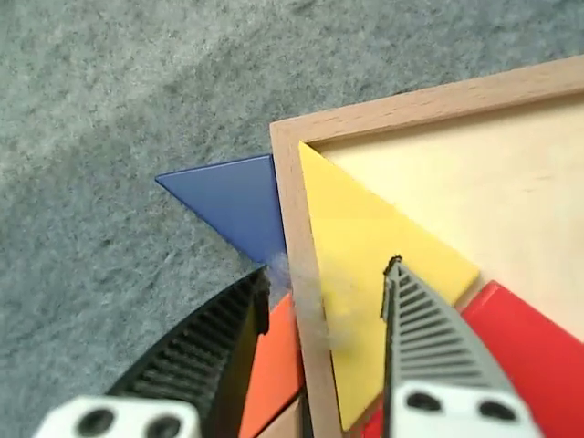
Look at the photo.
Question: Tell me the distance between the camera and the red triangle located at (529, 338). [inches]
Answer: 4.7 inches

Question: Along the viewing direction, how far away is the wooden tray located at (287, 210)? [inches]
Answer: 5.5 inches

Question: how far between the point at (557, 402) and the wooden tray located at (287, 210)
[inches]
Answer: 3.8 inches

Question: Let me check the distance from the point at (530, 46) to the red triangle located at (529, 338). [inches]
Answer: 3.5 inches

